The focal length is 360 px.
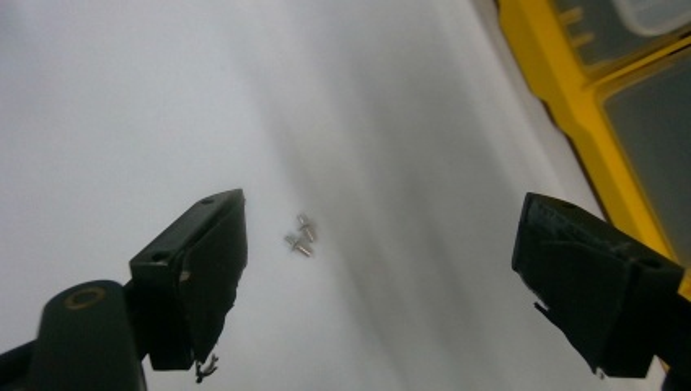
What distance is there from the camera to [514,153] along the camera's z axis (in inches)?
8.51

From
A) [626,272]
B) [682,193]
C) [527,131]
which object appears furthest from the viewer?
[527,131]

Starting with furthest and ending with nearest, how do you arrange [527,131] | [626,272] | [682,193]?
1. [527,131]
2. [682,193]
3. [626,272]

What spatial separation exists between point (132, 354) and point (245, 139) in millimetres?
163

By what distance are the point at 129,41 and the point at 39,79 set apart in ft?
0.167

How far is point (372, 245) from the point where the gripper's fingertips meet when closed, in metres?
0.095

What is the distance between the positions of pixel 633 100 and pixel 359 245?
159 millimetres

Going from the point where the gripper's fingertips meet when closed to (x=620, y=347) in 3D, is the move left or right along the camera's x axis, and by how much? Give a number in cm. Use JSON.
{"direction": "right", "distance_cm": 4.3}

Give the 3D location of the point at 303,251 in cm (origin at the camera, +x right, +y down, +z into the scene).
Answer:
(-2.3, 3.2, 20.0)

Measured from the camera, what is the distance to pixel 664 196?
18.5 cm

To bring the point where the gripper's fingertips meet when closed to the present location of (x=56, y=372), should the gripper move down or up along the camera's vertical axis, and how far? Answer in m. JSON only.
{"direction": "down", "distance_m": 0.017}

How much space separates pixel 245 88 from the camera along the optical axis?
202 millimetres

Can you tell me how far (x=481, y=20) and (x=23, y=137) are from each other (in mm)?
271

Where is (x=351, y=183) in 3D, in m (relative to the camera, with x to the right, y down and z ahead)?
(0.004, -0.007, 0.205)

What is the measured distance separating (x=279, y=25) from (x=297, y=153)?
77mm

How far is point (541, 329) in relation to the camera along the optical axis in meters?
0.211

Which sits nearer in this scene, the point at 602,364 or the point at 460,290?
the point at 602,364

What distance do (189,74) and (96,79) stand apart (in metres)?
0.050

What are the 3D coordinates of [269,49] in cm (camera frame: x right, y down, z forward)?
(-4.4, -8.5, 20.5)

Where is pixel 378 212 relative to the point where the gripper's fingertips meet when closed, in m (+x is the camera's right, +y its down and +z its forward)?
(0.011, 0.004, 0.093)

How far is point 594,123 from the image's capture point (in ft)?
0.642

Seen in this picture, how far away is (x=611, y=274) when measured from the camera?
0.214 feet

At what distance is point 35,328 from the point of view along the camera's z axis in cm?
18.3

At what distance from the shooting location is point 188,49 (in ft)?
0.658

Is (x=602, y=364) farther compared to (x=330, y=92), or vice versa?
(x=330, y=92)

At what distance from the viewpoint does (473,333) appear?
0.207 metres
